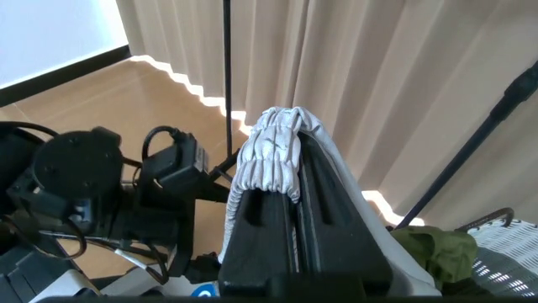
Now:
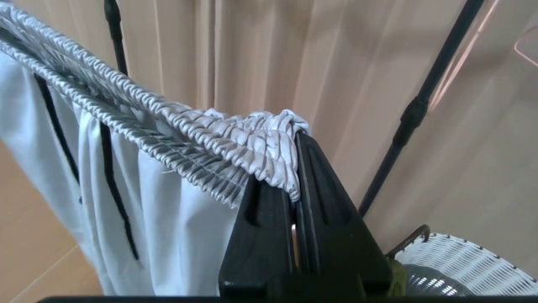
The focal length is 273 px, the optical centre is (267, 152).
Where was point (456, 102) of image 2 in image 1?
out of view
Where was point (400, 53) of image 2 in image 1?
[519, 20]
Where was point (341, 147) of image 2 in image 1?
[425, 121]
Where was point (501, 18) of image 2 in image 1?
out of view
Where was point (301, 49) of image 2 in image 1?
[399, 14]
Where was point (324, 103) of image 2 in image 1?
[414, 73]
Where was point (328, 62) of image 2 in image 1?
[427, 29]
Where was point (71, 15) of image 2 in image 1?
out of view
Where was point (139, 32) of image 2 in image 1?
out of view
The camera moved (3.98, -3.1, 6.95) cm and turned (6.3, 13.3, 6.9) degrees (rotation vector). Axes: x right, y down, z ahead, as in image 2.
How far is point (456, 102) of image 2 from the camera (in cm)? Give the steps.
Match in image 1: out of view, so can't triangulate
Depth ~ 72.9 cm
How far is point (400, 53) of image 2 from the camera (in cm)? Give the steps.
Match in image 1: (519, 20)
Lens distortion: small
With the camera's turn undone = (519, 20) rotated by (-6.3, -13.3, -6.9) degrees = (401, 52)
Disparity in x = 401 - 400 = 1 px, too small to triangulate
Depth ~ 67.3 cm
